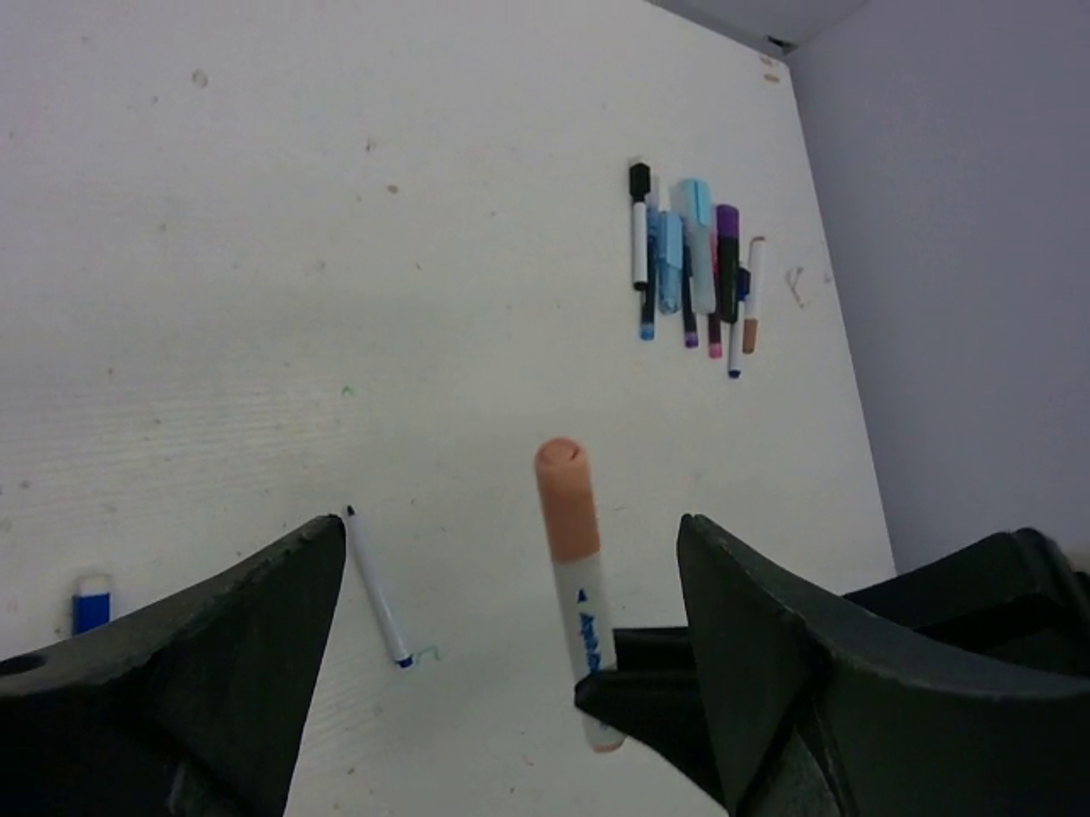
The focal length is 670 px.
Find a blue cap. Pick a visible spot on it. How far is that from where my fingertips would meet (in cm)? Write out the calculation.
Where the fingertips would meet: pixel (518, 523), depth ≈ 14.8 cm
Blue cap: pixel (694, 188), depth ≈ 56.1 cm
Ahead = object depth − fingertip depth = 56.1 − 14.8 = 41.3 cm
Right of the fingertips ≈ 12.5 cm
Down from the fingertips ≈ -21.6 cm
Distance = √(ahead² + right² + down²) = √(41.3² + 12.5² + (-21.6)²) = 48.3 cm
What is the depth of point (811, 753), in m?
0.077
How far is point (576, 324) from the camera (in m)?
0.463
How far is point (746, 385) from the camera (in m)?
0.586
